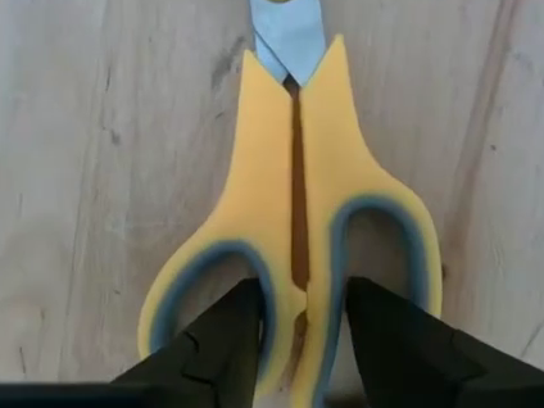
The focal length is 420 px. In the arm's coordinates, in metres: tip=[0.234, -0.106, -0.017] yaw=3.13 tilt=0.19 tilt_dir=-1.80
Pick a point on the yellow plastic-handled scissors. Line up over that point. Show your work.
Yellow plastic-handled scissors: at (290, 227)
Going straight down, the gripper lands at: (301, 290)
Error right in the image ~ -0.004 m
Error up in the image ~ 0.019 m
Image right, in the arm's axes = (cos(yaw), sin(yaw)) = (cos(3.13), sin(3.13)) = (-1.000, 0.012)
Image up, in the arm's axes = (-sin(yaw), cos(yaw)) = (-0.012, -1.000)
Move = error right * image right + error up * image up = -0.004 * (-1.000, 0.012) + 0.019 * (-0.012, -1.000) = (0.004, -0.019) m
Target = tip + move = (0.234, -0.106) + (0.004, -0.019) = (0.238, -0.125) m
Distance to move = sqrt(0.004**2 + (-0.019)**2) = 0.019 m
Lined up already (within 0.02 m)? 0.019 < 0.02, so yes
